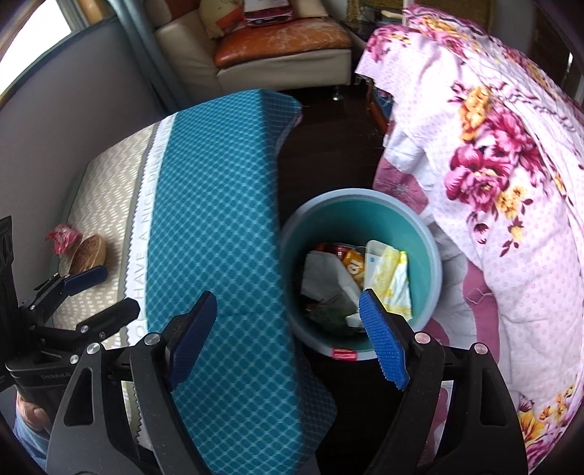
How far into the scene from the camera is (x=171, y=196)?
0.997ft

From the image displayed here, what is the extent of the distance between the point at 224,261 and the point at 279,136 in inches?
13.43

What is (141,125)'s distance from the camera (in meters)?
0.809

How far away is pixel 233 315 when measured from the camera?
222 mm

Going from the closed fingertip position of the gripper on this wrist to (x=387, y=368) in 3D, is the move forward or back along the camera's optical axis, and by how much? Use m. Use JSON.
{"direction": "back", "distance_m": 0.056}

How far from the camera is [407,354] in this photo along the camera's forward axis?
2.64 inches

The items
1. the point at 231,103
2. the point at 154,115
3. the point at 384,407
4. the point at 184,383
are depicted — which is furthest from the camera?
the point at 154,115

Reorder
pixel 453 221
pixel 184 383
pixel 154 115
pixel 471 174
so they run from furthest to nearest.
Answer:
pixel 154 115 > pixel 453 221 > pixel 471 174 > pixel 184 383

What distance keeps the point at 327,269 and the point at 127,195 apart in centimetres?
38.2

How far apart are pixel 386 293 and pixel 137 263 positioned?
0.372 m

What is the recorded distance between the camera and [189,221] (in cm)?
28.0

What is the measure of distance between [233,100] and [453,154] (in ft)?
1.344

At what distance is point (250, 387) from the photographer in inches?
7.44

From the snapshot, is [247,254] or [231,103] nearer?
[247,254]

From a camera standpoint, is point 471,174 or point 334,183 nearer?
point 471,174

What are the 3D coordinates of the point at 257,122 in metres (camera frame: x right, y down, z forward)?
(-0.051, -0.187, 0.337)

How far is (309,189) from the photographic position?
3.034 ft

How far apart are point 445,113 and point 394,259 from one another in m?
0.271

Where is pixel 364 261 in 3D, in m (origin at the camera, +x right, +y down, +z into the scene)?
(0.129, 0.043, 0.362)

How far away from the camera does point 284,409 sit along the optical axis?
0.175 meters

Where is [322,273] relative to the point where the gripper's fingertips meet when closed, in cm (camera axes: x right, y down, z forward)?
(5.3, 2.4, 22.3)

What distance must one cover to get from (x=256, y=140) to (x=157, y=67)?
91.1cm

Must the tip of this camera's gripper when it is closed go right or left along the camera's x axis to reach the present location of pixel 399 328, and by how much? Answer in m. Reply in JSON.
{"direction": "right", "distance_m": 0.046}

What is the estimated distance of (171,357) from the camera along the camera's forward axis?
0.064 meters

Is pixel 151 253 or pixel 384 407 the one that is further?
pixel 384 407

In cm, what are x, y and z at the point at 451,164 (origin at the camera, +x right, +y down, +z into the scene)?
(24.4, -10.6, 25.8)

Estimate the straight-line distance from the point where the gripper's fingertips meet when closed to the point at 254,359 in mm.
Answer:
119
